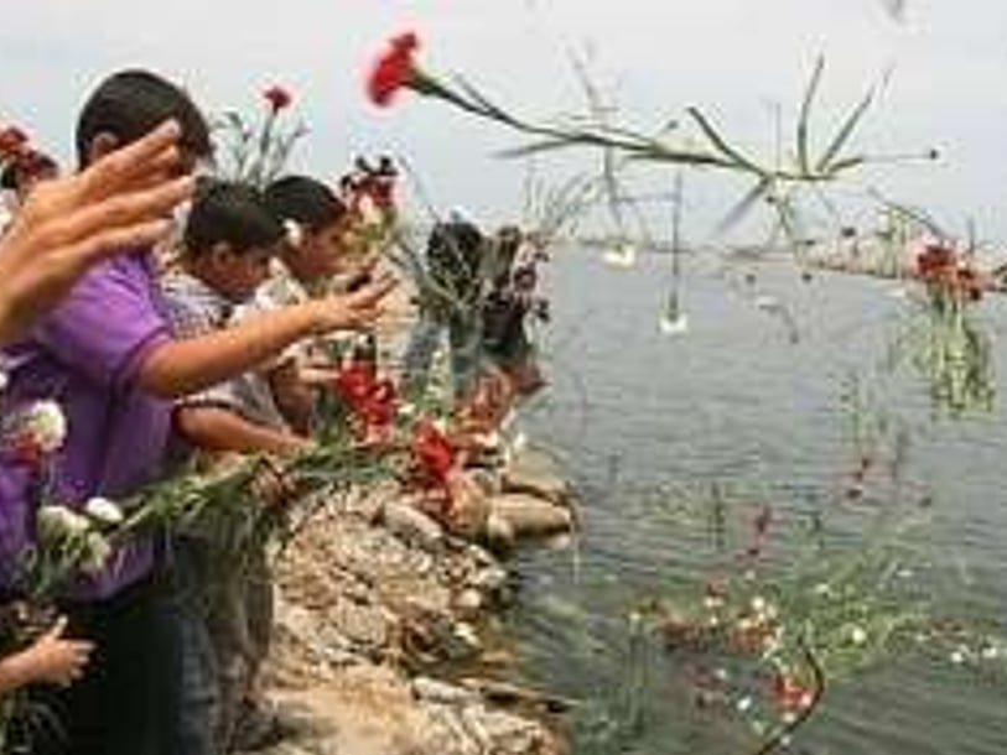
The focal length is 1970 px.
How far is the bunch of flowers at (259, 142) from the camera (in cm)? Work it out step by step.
Edge pixels: (263, 89), (263, 185)
Real size ≈ 28.5 cm
Size in the image = 185 - 89 = 96 px
Depth = focal length * real size / size in the image = 1970 * 28.5 / 96 = 584.8 cm
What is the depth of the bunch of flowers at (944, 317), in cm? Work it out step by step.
Edge pixels: (936, 240), (956, 414)
Real size ≈ 29.3 cm
Size in the image = sqrt((956 - 936)^2 + (414 - 240)^2) = 175 px
Depth = focal length * real size / size in the image = 1970 * 29.3 / 175 = 329.8 cm
